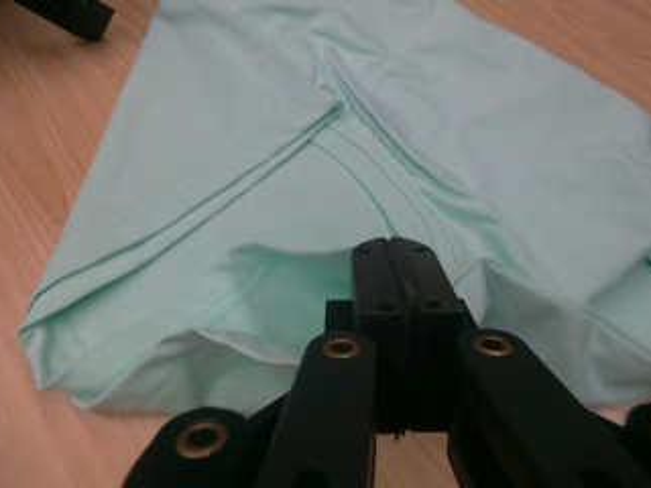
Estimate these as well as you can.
pixel (x=141, y=291) camera range:
7 inches.
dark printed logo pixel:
Not in view.
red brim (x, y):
Not visible.
pixel (x=88, y=230) distance to camera:
7 inches.
point-to-point distance the shirt at (x=485, y=143)–pixel (x=395, y=194):
2 inches.
